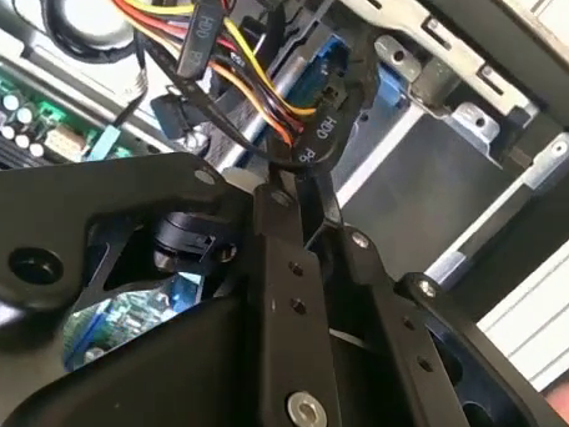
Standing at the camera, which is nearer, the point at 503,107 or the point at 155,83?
the point at 503,107

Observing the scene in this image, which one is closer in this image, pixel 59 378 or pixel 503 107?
pixel 59 378

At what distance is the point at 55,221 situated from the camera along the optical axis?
77 millimetres

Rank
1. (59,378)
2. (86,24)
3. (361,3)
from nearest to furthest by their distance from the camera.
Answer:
(59,378) → (361,3) → (86,24)

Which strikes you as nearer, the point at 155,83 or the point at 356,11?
the point at 356,11

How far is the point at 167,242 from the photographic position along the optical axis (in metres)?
0.105

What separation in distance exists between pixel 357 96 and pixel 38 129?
8.76 inches

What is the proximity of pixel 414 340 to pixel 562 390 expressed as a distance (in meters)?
0.677

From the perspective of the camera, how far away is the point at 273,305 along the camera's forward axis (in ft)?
0.264

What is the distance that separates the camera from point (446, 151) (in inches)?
9.09

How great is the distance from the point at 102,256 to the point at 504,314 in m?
0.395

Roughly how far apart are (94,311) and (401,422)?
320mm

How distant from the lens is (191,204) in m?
0.103

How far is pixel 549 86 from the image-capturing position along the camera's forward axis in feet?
0.465

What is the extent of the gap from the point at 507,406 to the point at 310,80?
0.384ft

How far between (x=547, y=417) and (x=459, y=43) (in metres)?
0.096

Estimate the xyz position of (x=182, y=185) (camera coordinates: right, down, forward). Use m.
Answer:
(-0.022, -0.006, 0.104)

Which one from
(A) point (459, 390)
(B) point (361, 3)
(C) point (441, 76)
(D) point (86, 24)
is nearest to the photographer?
(A) point (459, 390)

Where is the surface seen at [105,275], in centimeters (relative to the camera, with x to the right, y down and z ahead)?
(-3.6, 1.2, 9.7)

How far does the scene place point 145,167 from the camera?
0.102 meters

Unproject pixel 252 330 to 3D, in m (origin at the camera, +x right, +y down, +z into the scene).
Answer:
(-0.005, 0.018, 0.078)

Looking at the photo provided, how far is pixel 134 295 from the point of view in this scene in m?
0.357

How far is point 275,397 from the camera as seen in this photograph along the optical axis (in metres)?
0.065
